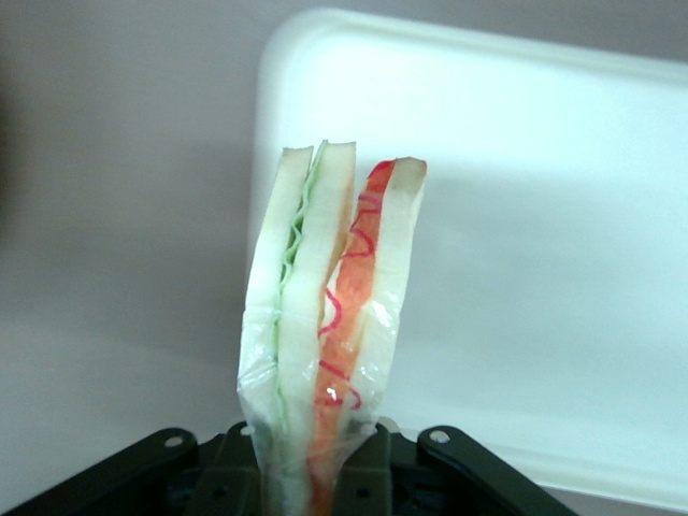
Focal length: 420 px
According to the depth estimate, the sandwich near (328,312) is 10.6 centimeters from the camera.
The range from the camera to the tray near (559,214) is 23.1 centimeters.
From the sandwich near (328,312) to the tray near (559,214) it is 18.0 centimeters.
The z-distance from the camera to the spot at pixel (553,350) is 26.3 centimeters.
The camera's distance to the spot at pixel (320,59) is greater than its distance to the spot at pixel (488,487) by 12.0 centimeters.
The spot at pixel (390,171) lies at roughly 11.9 centimeters from the camera.
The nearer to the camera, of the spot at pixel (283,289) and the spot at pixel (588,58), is the spot at pixel (283,289).
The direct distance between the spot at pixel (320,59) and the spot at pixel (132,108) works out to 10.9 centimeters.
